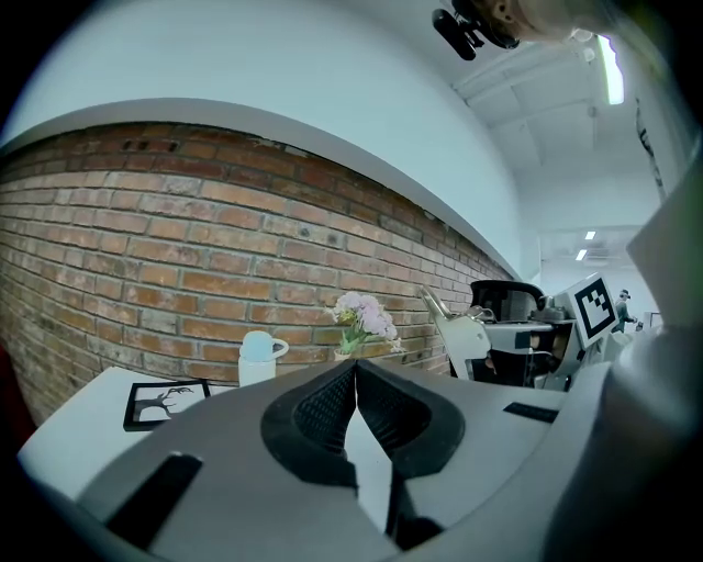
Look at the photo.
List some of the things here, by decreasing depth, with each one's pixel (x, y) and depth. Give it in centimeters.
- pink flower bouquet: [367, 321]; 37.6 cm
- white bottle: [257, 359]; 29.8 cm

